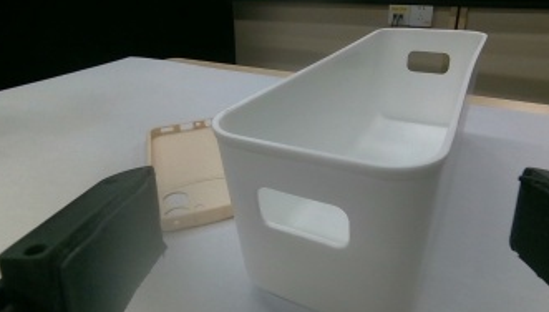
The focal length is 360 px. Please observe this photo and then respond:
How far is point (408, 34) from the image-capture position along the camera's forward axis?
33.9cm

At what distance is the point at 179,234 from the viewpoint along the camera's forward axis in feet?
0.798

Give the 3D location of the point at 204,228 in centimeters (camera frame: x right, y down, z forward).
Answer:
(-4.6, 4.8, 24.6)

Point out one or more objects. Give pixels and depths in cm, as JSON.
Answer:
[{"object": "long white bin", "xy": [340, 161], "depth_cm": 12.2}, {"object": "beige phone case", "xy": [184, 175], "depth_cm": 31.0}]

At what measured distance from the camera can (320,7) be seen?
1.566 meters

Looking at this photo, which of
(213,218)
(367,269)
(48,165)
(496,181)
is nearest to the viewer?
(367,269)

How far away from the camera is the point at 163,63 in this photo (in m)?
0.668

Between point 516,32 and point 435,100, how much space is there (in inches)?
47.07

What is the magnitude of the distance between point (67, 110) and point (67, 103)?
2.8cm

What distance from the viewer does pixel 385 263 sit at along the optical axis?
13.7cm

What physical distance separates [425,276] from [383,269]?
77 millimetres

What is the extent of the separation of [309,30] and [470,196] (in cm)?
151.3

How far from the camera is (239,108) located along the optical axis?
17.4 centimetres

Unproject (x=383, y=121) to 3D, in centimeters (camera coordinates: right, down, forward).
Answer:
(11.7, -3.6, 37.6)

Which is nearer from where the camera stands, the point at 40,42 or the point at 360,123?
the point at 360,123

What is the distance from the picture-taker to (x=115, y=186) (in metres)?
0.079

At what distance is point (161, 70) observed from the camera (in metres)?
0.631

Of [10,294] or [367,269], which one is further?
[367,269]
